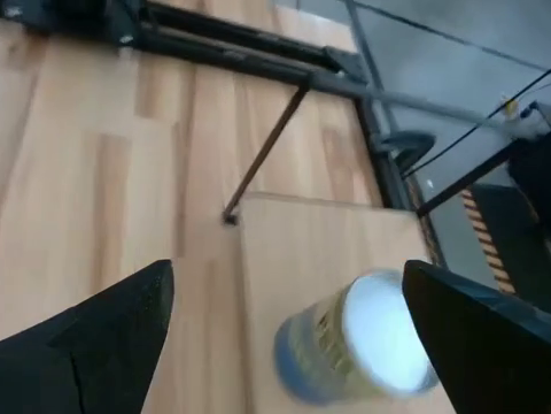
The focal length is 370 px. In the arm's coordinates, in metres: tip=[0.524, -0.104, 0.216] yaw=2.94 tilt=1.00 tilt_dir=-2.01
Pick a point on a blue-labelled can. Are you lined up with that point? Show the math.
Blue-labelled can: pixel (359, 343)
Spot straight below the gripper: (171, 387)
Error right in the picture ≈ 0.072 m
Error up in the picture ≈ 0.004 m
Picture right, in the arm's axes = (cos(yaw), sin(yaw)) = (cos(2.94), sin(2.94)) = (-0.980, 0.200)
Picture up, in the arm's axes = (-sin(yaw), cos(yaw)) = (-0.200, -0.980)
Move = error right × picture right + error up × picture up = 0.072 × (-0.980, 0.200) + 0.004 × (-0.200, -0.980) = (-0.071, 0.010) m
Goal = tip + move = (0.524, -0.104) + (-0.071, 0.010) = (0.453, -0.094) m
Distance to move = √((-0.071)² + 0.010²) = 0.072 m
Lined up (within 0.02 m)? 0.072 ≥ 0.02, so no
